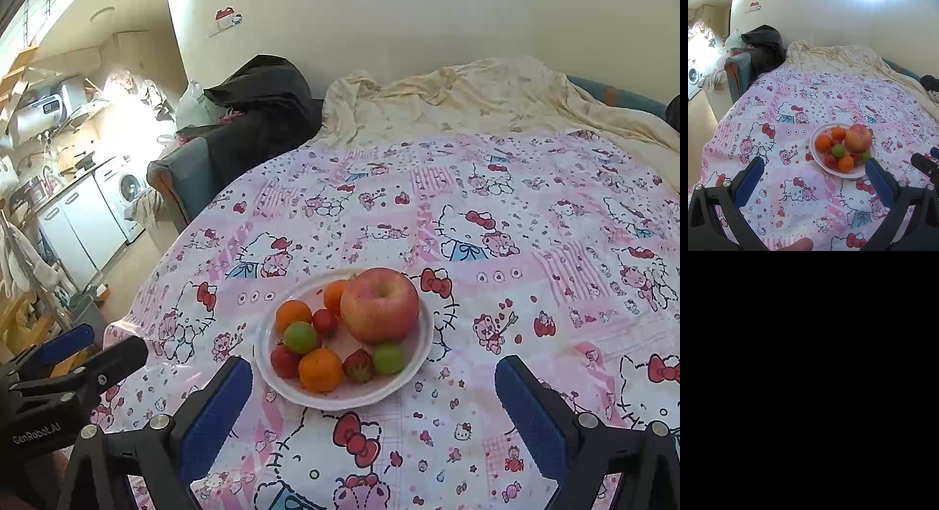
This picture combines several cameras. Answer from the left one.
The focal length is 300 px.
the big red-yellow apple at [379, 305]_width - 80 millimetres.
